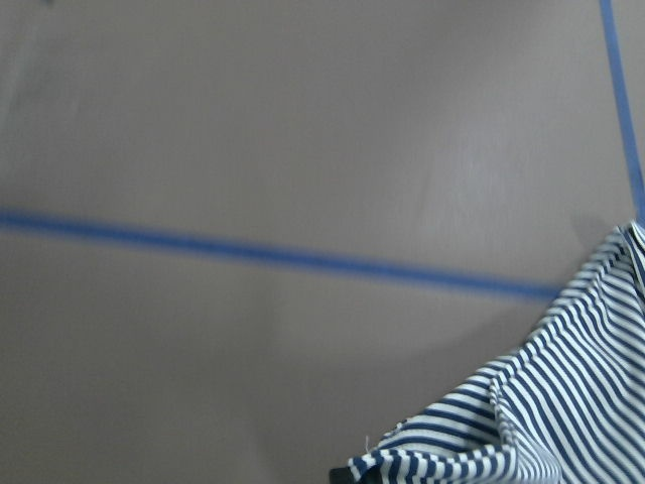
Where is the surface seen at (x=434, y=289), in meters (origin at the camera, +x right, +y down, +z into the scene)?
(0.065, 0.026, 0.274)

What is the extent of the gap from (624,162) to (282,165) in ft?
0.76

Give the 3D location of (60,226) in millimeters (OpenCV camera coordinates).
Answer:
(-144, -10, 258)

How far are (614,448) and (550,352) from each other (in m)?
0.06

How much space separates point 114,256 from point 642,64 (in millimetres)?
386

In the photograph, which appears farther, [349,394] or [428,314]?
[428,314]

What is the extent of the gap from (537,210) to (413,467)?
18.3 centimetres

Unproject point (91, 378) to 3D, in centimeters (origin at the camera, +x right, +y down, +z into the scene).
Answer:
(-11.6, 6.7, 23.3)

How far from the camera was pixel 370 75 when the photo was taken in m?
0.32

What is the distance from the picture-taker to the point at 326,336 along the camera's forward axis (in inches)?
10.10

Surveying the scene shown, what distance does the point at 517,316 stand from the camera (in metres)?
0.28

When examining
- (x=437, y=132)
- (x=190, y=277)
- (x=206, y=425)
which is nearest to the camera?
(x=206, y=425)

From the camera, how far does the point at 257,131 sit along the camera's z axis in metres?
0.29

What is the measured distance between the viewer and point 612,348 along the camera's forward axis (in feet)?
0.90

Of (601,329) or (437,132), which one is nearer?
(601,329)

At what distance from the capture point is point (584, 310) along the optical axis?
0.28m

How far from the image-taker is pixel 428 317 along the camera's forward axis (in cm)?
26.8

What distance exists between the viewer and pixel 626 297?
11.12 inches

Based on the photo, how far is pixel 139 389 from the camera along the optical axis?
0.24 metres

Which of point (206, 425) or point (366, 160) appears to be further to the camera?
point (366, 160)

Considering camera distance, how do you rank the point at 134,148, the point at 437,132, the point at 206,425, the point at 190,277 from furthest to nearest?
the point at 437,132
the point at 134,148
the point at 190,277
the point at 206,425

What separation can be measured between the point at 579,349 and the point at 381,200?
0.473 feet

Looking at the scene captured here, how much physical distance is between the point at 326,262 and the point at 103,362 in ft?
0.42
